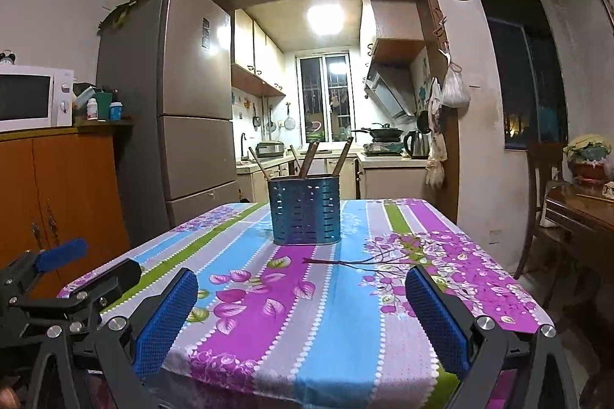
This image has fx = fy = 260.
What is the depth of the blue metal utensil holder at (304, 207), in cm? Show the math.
Actual size: about 14.5 cm
Edges: (271, 213), (340, 208)
Apparent size = sqrt((340 - 271)^2 + (213 - 208)^2) = 69 px
Depth = focal length * actual size / apparent size = 260 * 14.5 / 69 = 54.6 cm
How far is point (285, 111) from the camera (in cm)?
362.3
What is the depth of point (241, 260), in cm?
48.2
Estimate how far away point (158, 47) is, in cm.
85.7
